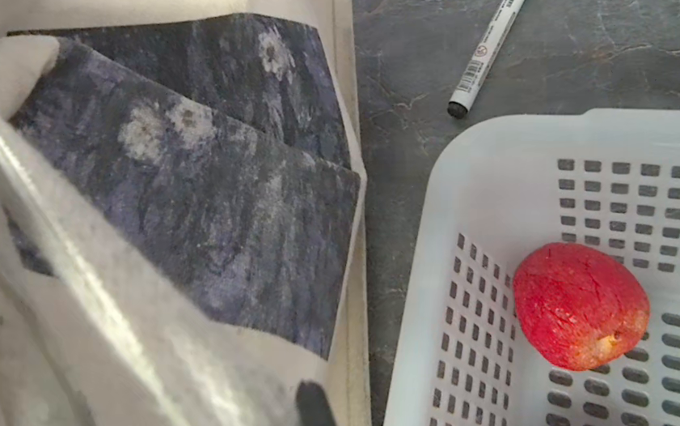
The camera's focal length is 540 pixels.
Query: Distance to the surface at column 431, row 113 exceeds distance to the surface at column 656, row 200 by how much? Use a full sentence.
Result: The surface at column 431, row 113 is more remote from the camera than the surface at column 656, row 200 by 5.2 inches.
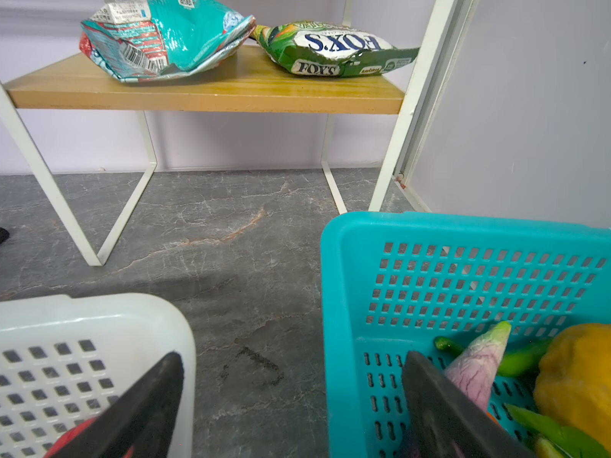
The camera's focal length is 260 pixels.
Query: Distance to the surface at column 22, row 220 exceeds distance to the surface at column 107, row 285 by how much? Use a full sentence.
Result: The surface at column 22, row 220 is more remote from the camera than the surface at column 107, row 285 by 2.0 inches.
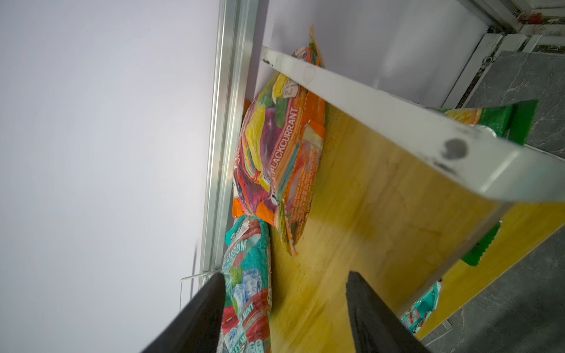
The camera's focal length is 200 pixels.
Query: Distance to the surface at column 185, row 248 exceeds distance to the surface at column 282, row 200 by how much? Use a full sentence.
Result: The surface at column 185, row 248 is more remote from the camera than the surface at column 282, row 200 by 8.2 inches.
